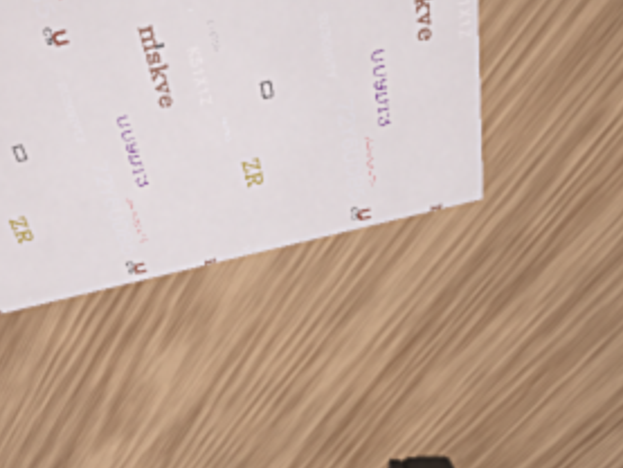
I want to know how far the surface at 257,196 is from the camera.
Answer: 39.3 centimetres
The surface at 291,304 to the surface at 39,338, how far?
Answer: 15.8 centimetres
How far back from the lens is the surface at 291,304?
Answer: 43.1 centimetres
How far away does the surface at 106,392 sit from the point where this was shot?
Answer: 43.7 centimetres
please estimate depth for the surface at 298,437
Answer: 48.4 centimetres
